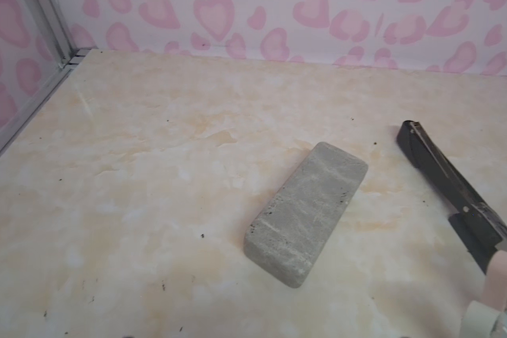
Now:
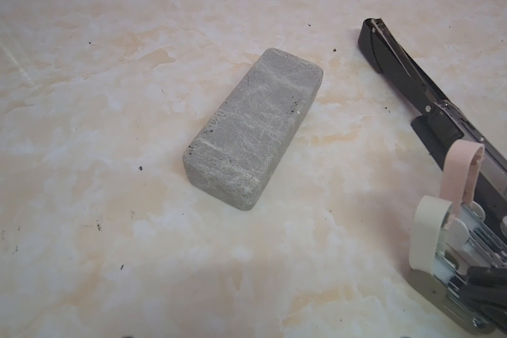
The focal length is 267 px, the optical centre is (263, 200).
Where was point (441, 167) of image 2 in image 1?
[483, 270]
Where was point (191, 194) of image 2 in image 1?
[245, 265]
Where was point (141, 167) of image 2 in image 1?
[202, 235]
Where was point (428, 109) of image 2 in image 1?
[466, 209]
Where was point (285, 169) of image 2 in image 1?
[331, 251]
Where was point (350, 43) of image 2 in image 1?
[389, 138]
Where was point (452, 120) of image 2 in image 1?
[490, 223]
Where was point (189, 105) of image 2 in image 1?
[247, 182]
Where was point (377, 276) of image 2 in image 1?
out of view
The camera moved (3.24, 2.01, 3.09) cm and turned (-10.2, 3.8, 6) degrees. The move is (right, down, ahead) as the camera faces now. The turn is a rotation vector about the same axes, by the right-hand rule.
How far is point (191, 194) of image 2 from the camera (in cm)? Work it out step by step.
In image 1: (245, 265)
Lens distortion: small
Without the rotation = (245, 265) rotated by (10.2, -3.8, -6) degrees = (232, 219)
Disparity in x = 232 - 191 = 41 px
Pixels from centre = 232 - 263 = -31 px
Depth = (focal length * move right - pixels from centre * move ahead) / disparity = (267 * 3.24 - (-31) * 3.09) / 41 = (865.08 - (-95.79)) / 41 = 960.87 / 41 = 23.4 cm
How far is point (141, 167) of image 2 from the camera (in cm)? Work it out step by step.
In image 1: (202, 235)
Lens distortion: small
Without the rotation = (202, 235) rotated by (10.2, -3.8, -6) degrees = (185, 195)
Disparity in x = 185 - 141 = 44 px
Pixels from centre = 185 - 263 = -78 px
Depth = (focal length * move right - pixels from centre * move ahead) / disparity = (267 * 3.24 - (-78) * 3.09) / 44 = (865.08 - (-241.02)) / 44 = 1106.1 / 44 = 25.1 cm
